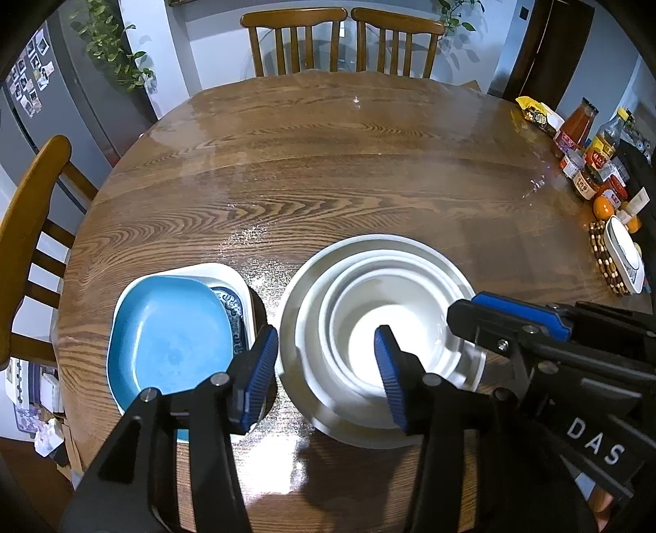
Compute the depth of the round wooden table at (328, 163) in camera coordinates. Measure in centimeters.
28.0 cm.

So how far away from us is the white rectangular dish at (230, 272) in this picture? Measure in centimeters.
18.6 cm.

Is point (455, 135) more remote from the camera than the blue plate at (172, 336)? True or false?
True.

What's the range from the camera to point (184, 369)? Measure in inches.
6.4 in.

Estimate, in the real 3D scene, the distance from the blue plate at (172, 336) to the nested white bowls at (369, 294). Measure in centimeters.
16.1 cm.

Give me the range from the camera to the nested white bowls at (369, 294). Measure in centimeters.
15.8 cm.

